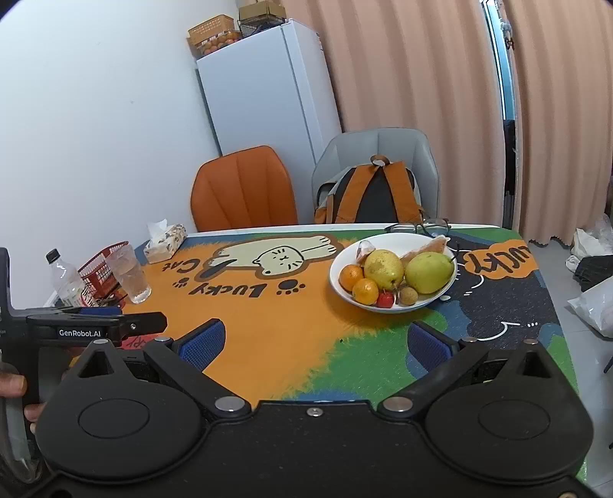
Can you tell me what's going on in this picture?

A black gripper faces a table with a colorful cartoon-animal covering and a white dish of fruit, with chairs, a backpack, a tall pale cabinet or fridge and curtains behind it.

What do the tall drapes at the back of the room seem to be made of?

They seem to be made of a soft, pinkish-beige fabric.

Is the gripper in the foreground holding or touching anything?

No, its jaws are open and empty.

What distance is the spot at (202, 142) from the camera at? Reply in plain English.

As far as I can tell, the spot at (202, 142) is 1.25 m from the camera.

